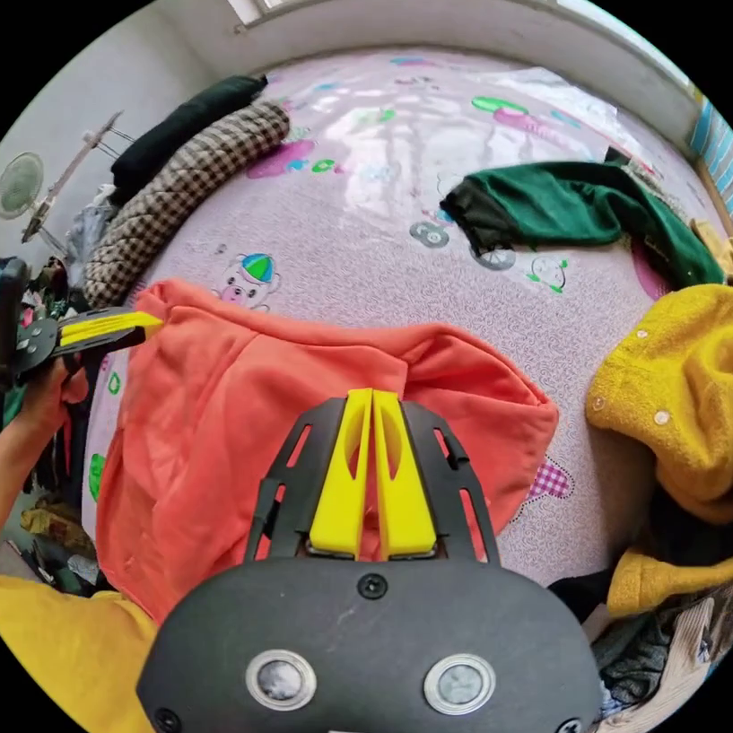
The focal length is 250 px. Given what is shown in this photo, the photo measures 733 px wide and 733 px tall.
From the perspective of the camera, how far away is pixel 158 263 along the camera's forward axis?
1.294ft

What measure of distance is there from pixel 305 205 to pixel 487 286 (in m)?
0.293

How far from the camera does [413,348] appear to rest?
214 millimetres

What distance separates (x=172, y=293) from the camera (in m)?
0.275

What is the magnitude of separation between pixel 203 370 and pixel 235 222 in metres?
0.291

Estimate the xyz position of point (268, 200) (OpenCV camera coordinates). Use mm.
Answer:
(-167, -290, 367)

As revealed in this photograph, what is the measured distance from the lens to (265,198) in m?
0.371

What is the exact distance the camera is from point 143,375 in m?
0.254

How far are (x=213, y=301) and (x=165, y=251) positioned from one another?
1.055ft

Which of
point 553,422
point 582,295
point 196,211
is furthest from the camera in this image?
point 196,211

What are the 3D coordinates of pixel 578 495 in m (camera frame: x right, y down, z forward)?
(0.234, 0.135, 0.191)

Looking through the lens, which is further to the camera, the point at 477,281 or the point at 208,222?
the point at 208,222

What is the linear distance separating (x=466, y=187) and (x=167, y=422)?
1.609 feet

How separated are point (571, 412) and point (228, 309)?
395 mm

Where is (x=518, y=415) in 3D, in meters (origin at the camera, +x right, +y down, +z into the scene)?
(0.124, 0.038, 0.180)

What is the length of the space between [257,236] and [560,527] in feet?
1.839

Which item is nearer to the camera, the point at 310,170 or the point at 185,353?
the point at 185,353

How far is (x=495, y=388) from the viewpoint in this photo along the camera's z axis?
21.0 cm

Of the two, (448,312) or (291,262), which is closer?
(448,312)

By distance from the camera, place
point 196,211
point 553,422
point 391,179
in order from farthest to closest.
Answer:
point 196,211
point 391,179
point 553,422

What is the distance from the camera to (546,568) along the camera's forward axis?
17.6cm

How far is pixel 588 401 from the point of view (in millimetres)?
208

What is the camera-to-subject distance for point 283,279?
316mm
